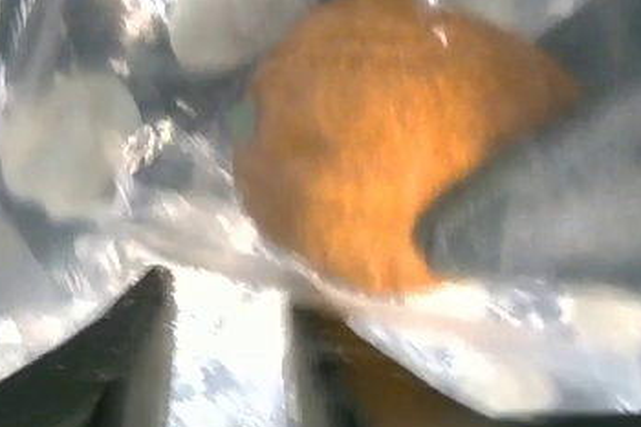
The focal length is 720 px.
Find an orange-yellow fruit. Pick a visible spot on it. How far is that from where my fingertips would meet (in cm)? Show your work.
Where the fingertips would meet: at (229, 288), depth ≈ 14.9 cm
Orange-yellow fruit: at (389, 92), depth ≈ 11.4 cm
Forward = object depth - fingertip depth = 11.4 - 14.9 = -3.5 cm
Right of the fingertips ≈ 2.6 cm
Down from the fingertips ≈ -3.6 cm
Straight-line distance = sqrt(forward^2 + right^2 + down^2) = sqrt((-3.5)^2 + 2.6^2 + (-3.6)^2) = 5.7 cm
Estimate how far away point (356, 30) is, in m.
0.117
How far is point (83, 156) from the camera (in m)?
0.146
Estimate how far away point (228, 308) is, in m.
0.182
